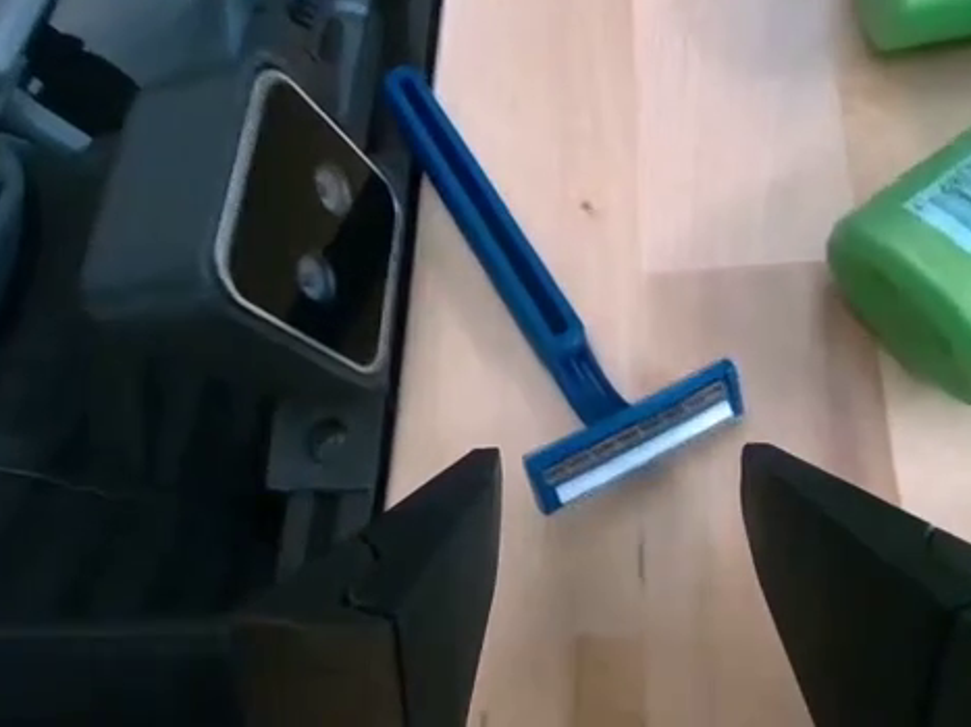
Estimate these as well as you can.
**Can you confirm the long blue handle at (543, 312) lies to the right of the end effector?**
no

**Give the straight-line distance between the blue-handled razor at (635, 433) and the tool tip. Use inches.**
Around 0.3 inches, I'd say.

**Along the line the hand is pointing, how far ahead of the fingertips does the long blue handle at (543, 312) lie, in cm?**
The long blue handle at (543, 312): 3.6 centimeters.

